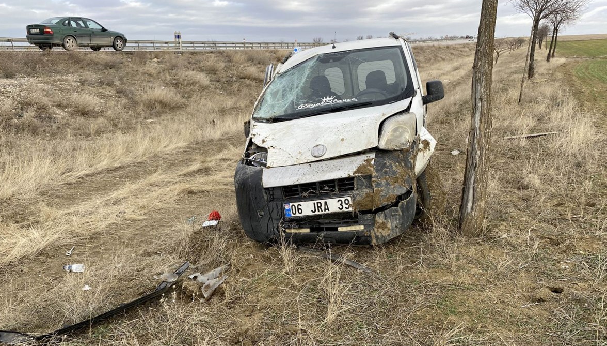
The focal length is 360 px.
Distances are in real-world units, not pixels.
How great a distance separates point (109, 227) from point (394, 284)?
3.82 meters

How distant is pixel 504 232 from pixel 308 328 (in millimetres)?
2210

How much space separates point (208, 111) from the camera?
16.2m

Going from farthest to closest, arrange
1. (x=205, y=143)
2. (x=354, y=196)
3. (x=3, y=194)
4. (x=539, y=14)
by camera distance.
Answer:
(x=539, y=14) → (x=205, y=143) → (x=3, y=194) → (x=354, y=196)

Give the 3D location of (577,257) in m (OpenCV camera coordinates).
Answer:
(2.27, 0.70, 3.00)

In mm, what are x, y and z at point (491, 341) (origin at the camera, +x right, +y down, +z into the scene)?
(1157, 1035, 2228)

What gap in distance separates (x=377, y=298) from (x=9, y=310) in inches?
116

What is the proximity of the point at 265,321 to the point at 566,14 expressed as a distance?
2338 centimetres

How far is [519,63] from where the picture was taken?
2904 centimetres

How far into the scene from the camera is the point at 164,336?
99.7 inches

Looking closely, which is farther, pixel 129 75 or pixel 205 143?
pixel 129 75

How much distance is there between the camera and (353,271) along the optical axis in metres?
3.13

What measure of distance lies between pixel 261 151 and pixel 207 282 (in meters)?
1.35

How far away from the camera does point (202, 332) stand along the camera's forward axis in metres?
2.54

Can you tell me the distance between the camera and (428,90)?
4101 mm

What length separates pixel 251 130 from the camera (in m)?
4.06

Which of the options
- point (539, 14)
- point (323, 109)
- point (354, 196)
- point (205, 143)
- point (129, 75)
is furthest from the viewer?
point (129, 75)

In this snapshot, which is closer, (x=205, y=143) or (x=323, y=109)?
(x=323, y=109)

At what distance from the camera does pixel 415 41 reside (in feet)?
219

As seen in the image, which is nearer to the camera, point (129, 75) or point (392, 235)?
point (392, 235)

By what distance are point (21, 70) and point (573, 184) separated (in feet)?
64.6

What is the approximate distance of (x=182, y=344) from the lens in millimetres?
2477

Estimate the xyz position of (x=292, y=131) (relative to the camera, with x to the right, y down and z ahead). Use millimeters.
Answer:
(-104, -409, 3606)
